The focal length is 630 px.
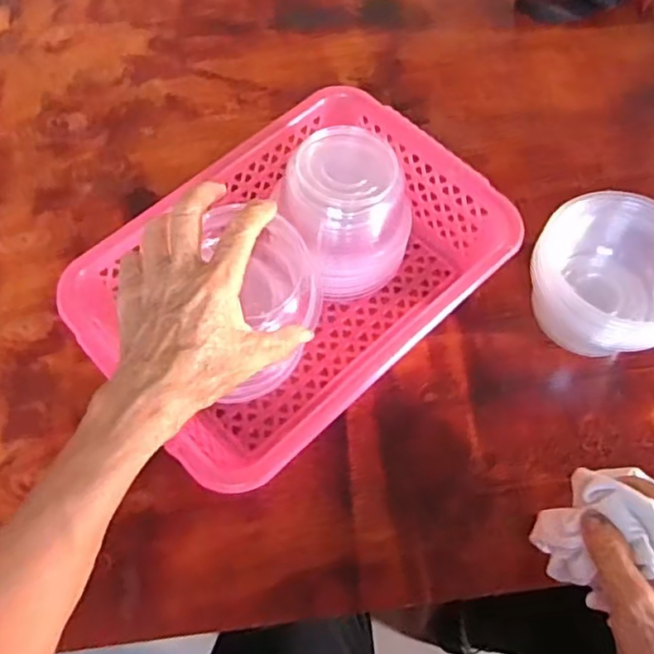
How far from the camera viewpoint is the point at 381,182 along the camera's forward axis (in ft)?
1.543

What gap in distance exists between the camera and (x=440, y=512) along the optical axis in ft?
1.544

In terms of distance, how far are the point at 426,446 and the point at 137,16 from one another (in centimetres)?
55.5

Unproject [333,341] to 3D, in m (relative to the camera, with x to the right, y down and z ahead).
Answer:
(0.005, 0.012, 0.519)

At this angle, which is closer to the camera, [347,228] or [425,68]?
[347,228]

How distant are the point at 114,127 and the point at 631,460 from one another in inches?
21.58

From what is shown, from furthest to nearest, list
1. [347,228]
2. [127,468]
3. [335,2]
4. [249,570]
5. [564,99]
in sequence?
[335,2] → [564,99] → [347,228] → [249,570] → [127,468]

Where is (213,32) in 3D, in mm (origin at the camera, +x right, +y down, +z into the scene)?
(-123, -320, 672)

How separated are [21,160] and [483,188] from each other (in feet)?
1.433

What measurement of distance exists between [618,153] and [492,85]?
5.41 inches

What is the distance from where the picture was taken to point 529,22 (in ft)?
2.218

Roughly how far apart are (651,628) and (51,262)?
51.7 cm

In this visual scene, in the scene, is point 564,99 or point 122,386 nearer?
point 122,386

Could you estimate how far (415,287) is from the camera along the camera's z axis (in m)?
0.537

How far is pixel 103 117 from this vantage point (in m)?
0.622

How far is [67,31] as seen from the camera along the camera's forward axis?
0.677 meters

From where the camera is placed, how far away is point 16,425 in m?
0.495

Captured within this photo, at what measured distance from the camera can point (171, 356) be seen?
1.122 ft

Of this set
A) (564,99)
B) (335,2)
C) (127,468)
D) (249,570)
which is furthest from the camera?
(335,2)

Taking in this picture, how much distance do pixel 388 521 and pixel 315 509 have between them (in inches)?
2.12

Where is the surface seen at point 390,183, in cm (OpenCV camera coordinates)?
(4.8, -10.8, 47.1)

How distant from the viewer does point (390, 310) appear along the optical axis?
0.527m

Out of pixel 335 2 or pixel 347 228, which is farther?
pixel 335 2
